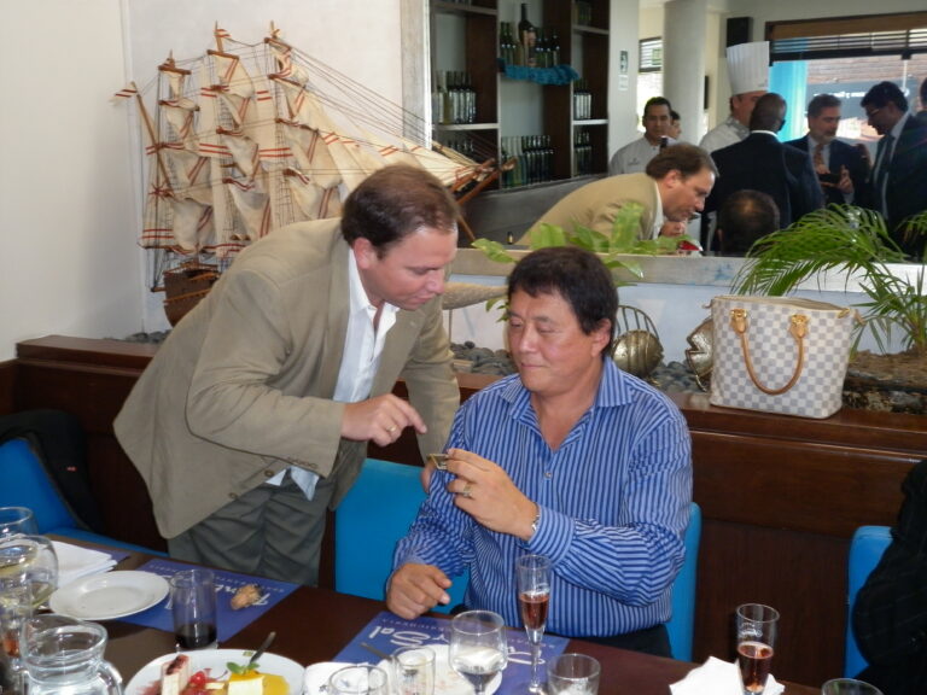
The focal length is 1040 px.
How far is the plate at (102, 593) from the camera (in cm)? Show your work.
Edges: (49, 606), (169, 584)
Actual size ≈ 23.4 cm
Size in the image = √((169 − 49)² + (606 − 584)²) = 122 px
Distance = focal length × actual size / size in the image = 1040 × 23.4 / 122 = 199.5 cm
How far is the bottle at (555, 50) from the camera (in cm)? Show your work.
Edges: (554, 30), (556, 65)
Actual size ≈ 24.6 cm
Size in the image = √((556 − 554)² + (65 − 30)²) = 35 px
Distance = focal length × actual size / size in the image = 1040 × 24.6 / 35 = 731.0 cm
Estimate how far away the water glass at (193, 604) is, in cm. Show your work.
Edges: (193, 568), (195, 650)
Actual size ≈ 14.2 cm
Size in the image = √((195 − 193)² + (650 − 568)²) = 82 px
Distance = focal length × actual size / size in the image = 1040 × 14.2 / 82 = 180.1 cm
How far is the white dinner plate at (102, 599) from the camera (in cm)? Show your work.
Edges: (49, 608), (169, 584)
Actual size ≈ 23.4 cm
Size in the image = √((169 − 49)² + (608 − 584)²) = 122 px
Distance = focal length × actual size / size in the image = 1040 × 23.4 / 122 = 199.5 cm
